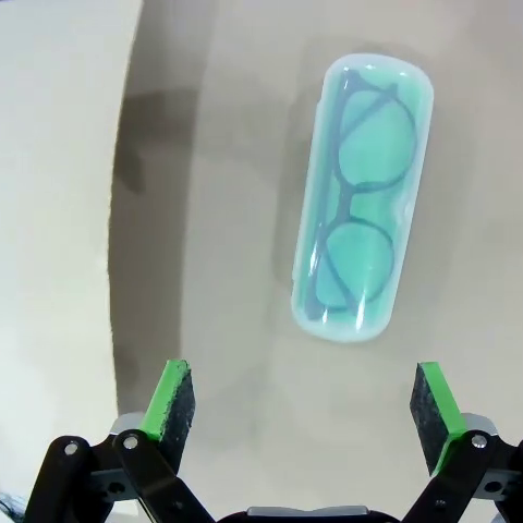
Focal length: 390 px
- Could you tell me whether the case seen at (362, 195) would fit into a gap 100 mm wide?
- yes
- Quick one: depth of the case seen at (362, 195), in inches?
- Its depth is about 8.2 in.
